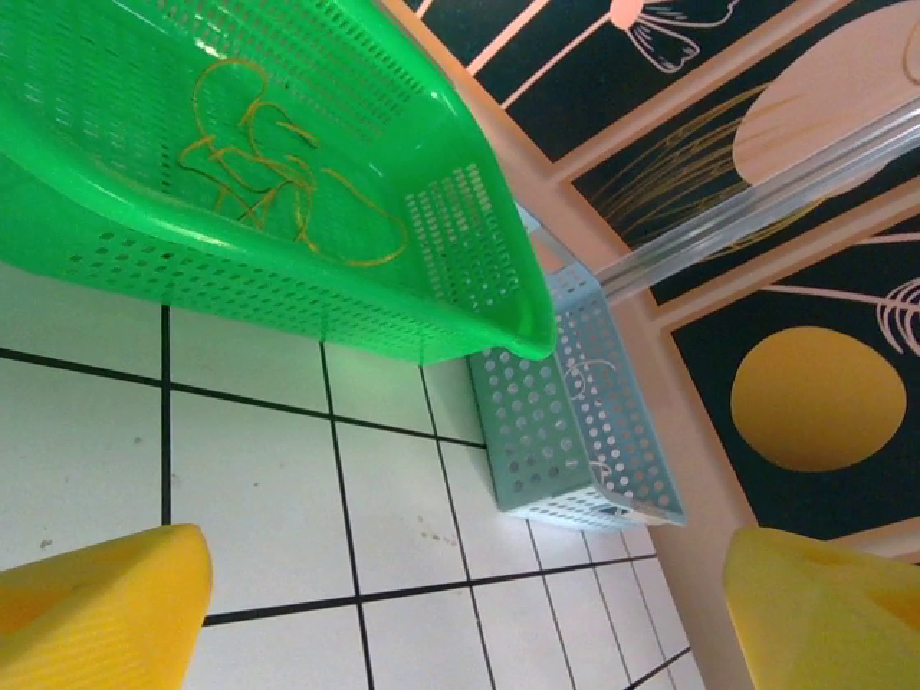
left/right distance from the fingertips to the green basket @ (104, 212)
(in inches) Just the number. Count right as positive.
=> -4.0
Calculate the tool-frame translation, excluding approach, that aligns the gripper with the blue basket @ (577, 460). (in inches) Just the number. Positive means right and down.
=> 3.2, 6.9
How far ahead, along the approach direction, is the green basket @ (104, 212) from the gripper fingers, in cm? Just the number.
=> 9.1
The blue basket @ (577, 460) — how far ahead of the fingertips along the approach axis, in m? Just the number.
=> 0.252
